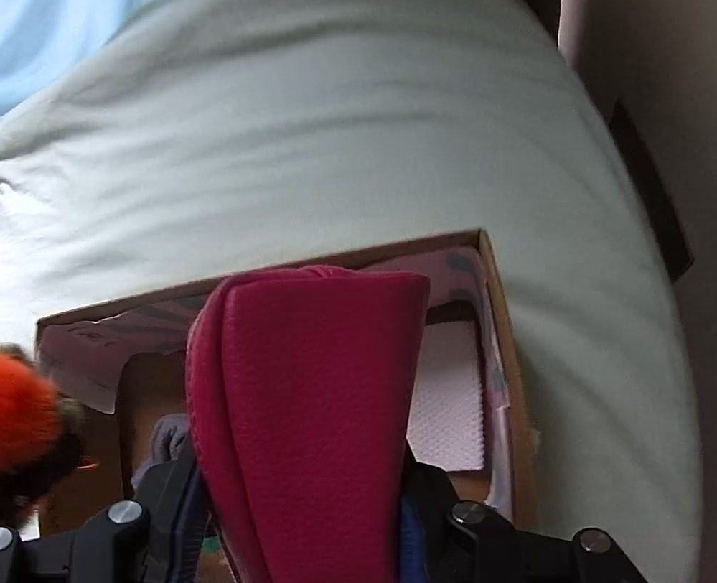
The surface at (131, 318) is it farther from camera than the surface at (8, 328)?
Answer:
nope
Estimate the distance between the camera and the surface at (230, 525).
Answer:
8.2 cm
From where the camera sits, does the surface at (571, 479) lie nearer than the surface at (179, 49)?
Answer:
yep
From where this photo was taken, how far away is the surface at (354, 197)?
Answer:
34.3 cm
